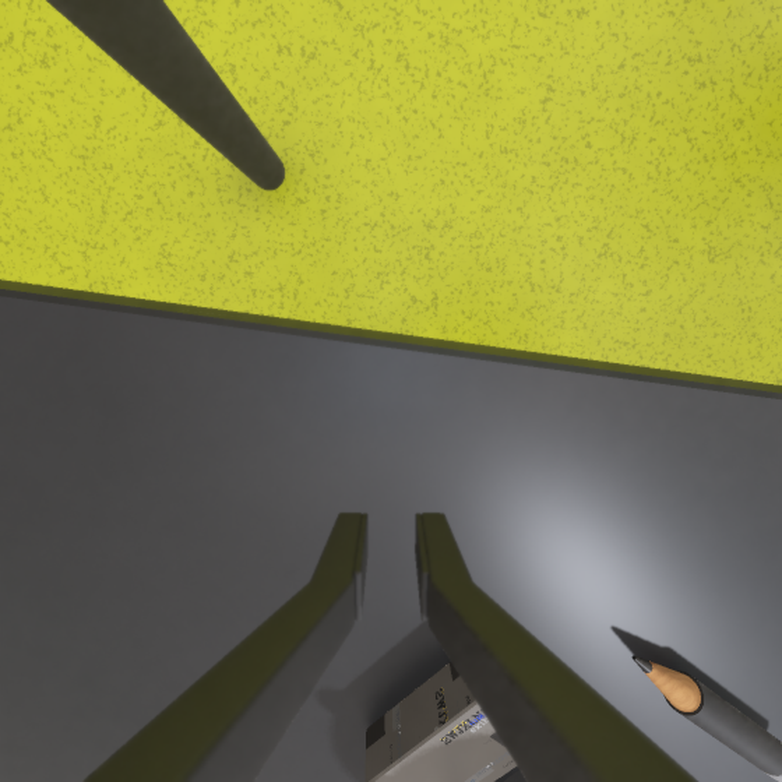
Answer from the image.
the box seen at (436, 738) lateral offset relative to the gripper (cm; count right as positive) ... 1.7
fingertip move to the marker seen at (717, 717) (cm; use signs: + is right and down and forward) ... 13.3, 11.2, 4.0
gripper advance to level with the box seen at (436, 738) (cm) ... 3.0
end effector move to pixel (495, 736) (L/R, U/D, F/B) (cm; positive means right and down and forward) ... 4.0, 11.0, 3.1
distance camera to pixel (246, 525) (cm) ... 13.2
